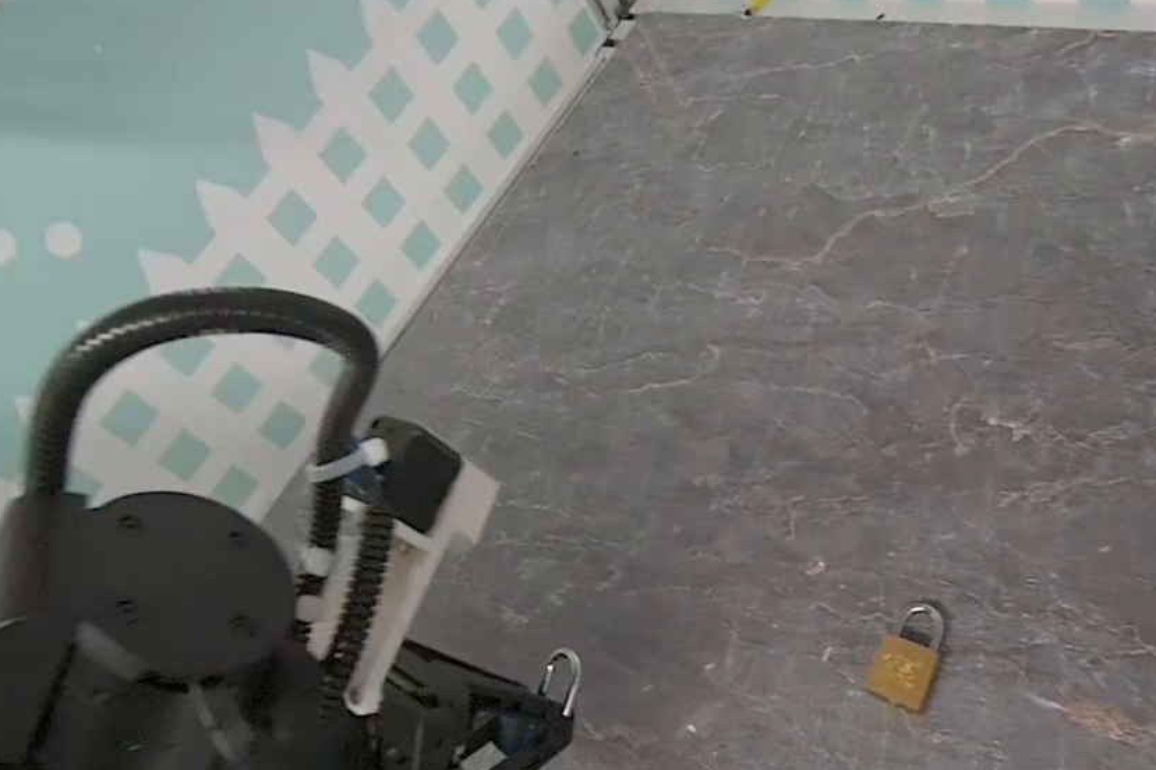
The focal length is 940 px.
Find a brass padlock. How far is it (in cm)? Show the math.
Position in the image: (902, 674)
Edge pixels: (891, 702), (931, 602)
Size in the image = √((931 - 891)² + (702 - 602)²) = 108 px
True size ≈ 4.5 cm
Depth = focal length · true size / size in the image = 940 · 4.5 / 108 = 39.2 cm
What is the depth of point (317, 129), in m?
0.703
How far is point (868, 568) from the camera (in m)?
0.431
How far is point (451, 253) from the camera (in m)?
0.785
